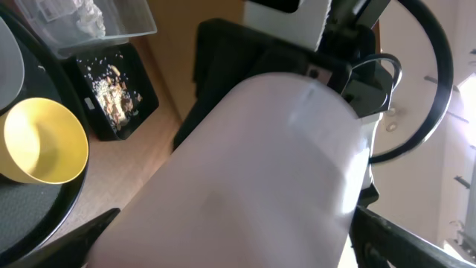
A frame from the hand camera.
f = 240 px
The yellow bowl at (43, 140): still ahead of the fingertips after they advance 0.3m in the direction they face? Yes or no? no
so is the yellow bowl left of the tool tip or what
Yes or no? yes
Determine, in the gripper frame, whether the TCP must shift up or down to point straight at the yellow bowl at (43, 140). down
